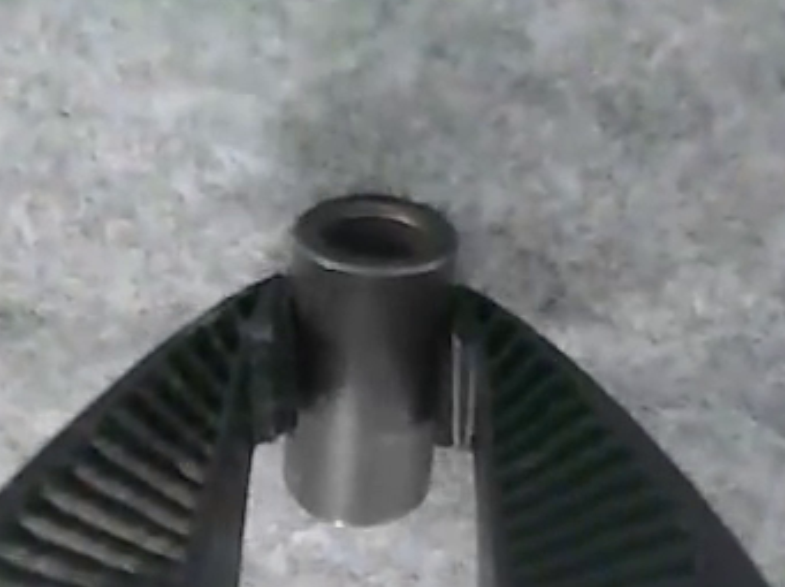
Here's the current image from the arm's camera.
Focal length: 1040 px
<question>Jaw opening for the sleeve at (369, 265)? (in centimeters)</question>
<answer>About 1.7cm, judging by the image.</answer>
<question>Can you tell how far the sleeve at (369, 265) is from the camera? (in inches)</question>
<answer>Roughly 4.2in from the viewpoint.</answer>
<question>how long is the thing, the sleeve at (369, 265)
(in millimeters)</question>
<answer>Approximately 38mm.</answer>
